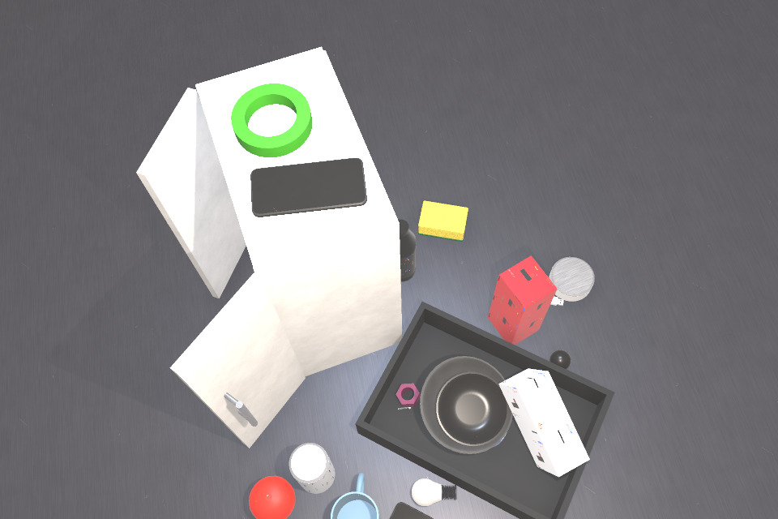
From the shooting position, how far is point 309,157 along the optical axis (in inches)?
41.83

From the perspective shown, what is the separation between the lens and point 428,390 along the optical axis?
1.294 m

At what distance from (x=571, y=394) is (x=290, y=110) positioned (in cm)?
73.2

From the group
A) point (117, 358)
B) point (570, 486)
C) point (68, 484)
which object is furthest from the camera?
point (117, 358)

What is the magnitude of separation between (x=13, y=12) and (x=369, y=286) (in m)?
1.310

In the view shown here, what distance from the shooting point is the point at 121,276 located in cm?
150.3

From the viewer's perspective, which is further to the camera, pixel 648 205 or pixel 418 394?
pixel 648 205

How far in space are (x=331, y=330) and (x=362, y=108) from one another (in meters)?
0.633

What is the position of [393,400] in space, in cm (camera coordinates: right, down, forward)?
(0.8, 26.3, 137.3)

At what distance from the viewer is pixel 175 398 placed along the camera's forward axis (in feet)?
4.554

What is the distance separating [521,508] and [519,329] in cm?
30.7

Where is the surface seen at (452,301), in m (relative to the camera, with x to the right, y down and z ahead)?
(0.126, 0.083, 1.460)

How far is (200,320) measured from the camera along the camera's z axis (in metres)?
1.455

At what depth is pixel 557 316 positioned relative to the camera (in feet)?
4.723

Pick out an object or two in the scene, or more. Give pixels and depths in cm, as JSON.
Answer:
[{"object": "sponge", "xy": [442, 220], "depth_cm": 149.3}, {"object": "phone", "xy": [308, 187], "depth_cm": 103.1}]

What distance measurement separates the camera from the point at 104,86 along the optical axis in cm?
171.8

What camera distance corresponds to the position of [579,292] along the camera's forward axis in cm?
142.3

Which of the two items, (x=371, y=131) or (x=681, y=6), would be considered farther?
(x=681, y=6)
